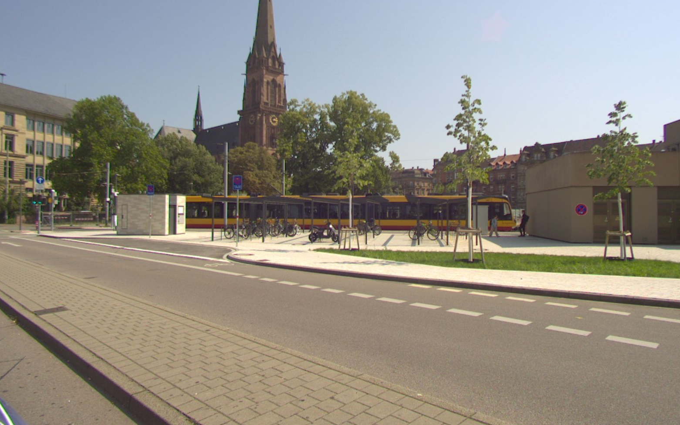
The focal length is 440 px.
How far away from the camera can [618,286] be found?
8932 millimetres

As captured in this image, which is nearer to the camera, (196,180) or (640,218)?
(640,218)

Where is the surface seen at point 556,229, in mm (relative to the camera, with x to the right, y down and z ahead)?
(12220, 941, 24306)

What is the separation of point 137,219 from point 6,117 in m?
64.3

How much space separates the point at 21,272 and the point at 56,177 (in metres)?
72.4

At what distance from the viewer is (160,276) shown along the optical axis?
1090 cm

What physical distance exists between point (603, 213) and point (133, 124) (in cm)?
7458

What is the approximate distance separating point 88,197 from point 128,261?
74112mm

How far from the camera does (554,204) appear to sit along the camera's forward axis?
2482 centimetres

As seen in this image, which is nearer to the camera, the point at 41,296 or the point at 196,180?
the point at 41,296

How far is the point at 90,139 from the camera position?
70060 millimetres

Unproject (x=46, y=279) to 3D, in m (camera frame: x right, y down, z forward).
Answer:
(-6.24, 1.37, 9.44)

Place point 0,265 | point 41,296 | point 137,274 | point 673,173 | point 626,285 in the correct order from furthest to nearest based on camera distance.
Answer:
point 673,173, point 0,265, point 137,274, point 626,285, point 41,296

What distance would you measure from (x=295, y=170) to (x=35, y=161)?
49653mm

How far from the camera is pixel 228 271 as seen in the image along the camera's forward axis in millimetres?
12051

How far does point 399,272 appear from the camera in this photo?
11239mm

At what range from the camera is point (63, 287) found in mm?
8321

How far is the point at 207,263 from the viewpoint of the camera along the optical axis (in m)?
14.6

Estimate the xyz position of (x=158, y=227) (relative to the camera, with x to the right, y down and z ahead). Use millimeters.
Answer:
(-12529, 965, 30518)

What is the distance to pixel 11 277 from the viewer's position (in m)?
9.88

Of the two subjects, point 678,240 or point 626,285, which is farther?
point 678,240

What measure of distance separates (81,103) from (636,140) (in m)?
81.2

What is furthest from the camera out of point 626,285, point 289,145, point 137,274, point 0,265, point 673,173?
point 289,145
